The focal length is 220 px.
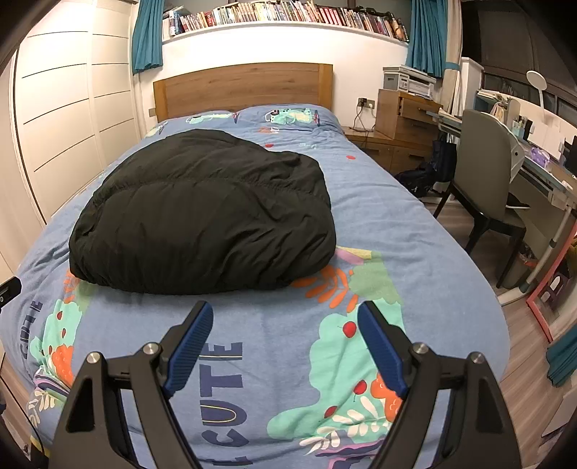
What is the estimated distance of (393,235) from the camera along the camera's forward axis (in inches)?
17.77

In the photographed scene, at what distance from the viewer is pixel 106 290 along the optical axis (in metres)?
0.355

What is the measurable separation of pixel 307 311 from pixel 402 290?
169 mm

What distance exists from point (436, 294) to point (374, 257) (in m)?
0.141

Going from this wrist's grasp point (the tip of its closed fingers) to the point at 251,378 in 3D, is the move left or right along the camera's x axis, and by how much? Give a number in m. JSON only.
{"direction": "left", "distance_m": 0.046}

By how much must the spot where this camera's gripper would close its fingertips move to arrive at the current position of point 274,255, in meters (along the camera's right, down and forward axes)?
(-0.016, -0.019, 0.190)

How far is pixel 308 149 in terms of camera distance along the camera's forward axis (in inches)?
36.05

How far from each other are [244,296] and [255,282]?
0.040m

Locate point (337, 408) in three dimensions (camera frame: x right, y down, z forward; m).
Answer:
(0.065, 0.204, 0.214)

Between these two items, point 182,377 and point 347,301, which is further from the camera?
point 347,301

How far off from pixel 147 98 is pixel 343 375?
2.355 m

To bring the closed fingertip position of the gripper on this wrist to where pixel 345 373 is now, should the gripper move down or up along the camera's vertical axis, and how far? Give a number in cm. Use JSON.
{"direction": "down", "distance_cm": 13.3}

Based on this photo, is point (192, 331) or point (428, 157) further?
point (428, 157)

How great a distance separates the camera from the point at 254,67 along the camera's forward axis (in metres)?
1.364

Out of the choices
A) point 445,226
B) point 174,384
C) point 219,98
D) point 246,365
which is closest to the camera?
point 174,384

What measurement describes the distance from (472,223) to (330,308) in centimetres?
183.1

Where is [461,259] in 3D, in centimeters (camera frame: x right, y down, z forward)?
(41.0, 3.7, 39.6)

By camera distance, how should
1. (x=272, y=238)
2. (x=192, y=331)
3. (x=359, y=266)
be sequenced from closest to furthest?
(x=192, y=331) → (x=272, y=238) → (x=359, y=266)

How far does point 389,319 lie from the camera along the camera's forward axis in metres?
0.299

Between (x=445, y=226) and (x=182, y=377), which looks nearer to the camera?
(x=182, y=377)

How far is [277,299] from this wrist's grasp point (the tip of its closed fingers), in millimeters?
228

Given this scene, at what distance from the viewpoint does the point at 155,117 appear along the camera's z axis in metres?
1.571

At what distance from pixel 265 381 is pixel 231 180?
307 mm

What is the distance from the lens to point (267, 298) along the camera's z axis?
35.1 centimetres

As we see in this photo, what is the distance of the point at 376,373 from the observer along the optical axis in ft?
0.781

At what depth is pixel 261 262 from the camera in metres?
0.316

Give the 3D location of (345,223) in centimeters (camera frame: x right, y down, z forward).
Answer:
(13.7, -4.6, 48.8)
